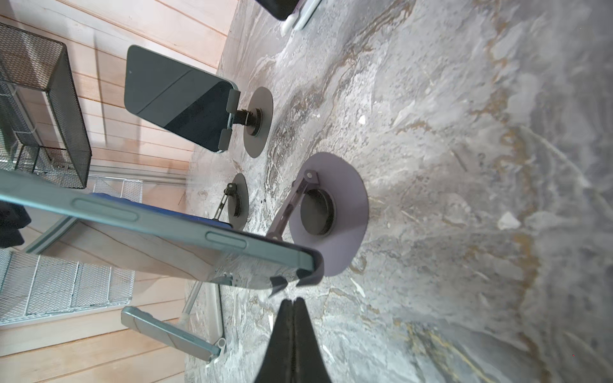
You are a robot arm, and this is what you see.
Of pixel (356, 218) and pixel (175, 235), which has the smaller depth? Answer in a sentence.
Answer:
It's pixel (175, 235).
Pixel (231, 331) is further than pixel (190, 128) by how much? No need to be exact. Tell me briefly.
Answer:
7 centimeters.
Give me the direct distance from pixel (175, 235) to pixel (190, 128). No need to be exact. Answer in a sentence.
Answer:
They're about 19 centimeters apart.
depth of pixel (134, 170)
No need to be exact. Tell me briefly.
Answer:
76 centimeters.
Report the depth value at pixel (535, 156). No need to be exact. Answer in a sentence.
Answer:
Its depth is about 7 centimeters.
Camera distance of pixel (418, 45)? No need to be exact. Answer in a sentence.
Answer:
It's about 11 centimeters away.
